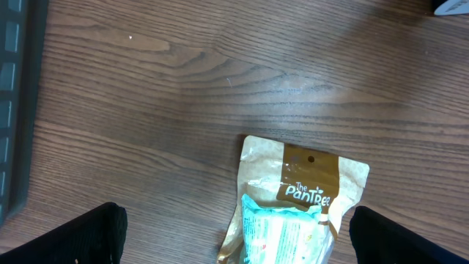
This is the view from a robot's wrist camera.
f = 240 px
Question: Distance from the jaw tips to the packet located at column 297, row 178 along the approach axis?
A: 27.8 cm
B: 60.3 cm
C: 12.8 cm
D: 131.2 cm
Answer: C: 12.8 cm

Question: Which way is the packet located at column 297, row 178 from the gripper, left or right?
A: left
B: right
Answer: B: right

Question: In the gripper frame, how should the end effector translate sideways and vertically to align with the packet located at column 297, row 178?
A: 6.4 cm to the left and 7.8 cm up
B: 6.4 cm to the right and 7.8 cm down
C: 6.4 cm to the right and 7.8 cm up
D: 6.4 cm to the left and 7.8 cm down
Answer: B: 6.4 cm to the right and 7.8 cm down

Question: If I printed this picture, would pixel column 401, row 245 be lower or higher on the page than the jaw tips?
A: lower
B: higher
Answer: A: lower

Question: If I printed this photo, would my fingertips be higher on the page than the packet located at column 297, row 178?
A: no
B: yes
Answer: A: no

